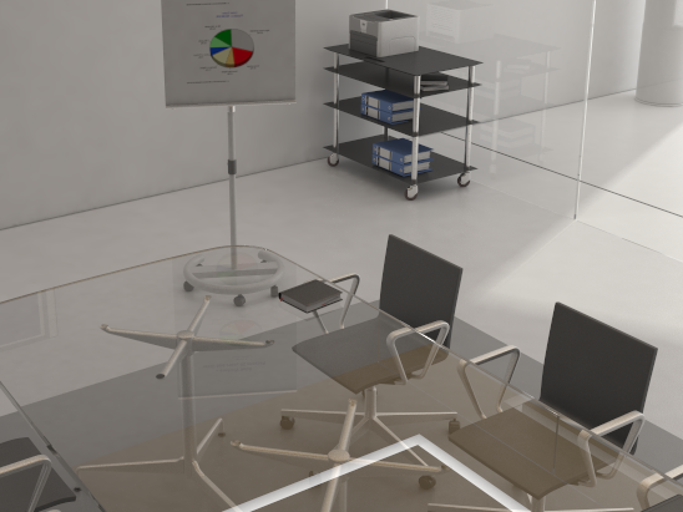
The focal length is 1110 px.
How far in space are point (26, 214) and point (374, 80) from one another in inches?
95.6

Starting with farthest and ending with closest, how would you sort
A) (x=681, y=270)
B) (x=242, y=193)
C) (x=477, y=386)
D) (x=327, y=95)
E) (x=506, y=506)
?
(x=327, y=95) → (x=242, y=193) → (x=681, y=270) → (x=477, y=386) → (x=506, y=506)

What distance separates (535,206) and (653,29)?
1.46 m

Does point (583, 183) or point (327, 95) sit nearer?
point (583, 183)

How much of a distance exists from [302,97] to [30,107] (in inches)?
79.9

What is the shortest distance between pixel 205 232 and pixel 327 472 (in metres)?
3.71

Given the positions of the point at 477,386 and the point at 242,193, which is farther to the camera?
the point at 242,193

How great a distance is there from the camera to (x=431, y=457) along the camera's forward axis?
3233mm

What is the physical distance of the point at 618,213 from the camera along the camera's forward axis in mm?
6677

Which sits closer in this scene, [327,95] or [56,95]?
[56,95]

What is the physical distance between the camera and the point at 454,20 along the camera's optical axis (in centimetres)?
739

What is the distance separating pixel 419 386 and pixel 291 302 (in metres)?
0.72

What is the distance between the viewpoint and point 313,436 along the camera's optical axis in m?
3.32

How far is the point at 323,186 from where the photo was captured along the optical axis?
749 cm

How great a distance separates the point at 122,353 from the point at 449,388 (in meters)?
1.10

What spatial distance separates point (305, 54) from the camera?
765cm

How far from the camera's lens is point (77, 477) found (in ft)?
10.1

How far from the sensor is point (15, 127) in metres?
6.52

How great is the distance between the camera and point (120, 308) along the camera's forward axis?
4.07 meters

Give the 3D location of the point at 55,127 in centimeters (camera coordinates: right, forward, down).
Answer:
(-177, 668, -79)

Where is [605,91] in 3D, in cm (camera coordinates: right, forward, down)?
(152, 653, -96)

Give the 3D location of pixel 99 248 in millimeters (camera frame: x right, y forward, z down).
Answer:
(-1428, 6437, -41)

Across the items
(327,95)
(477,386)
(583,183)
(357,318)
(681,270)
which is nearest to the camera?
(477,386)
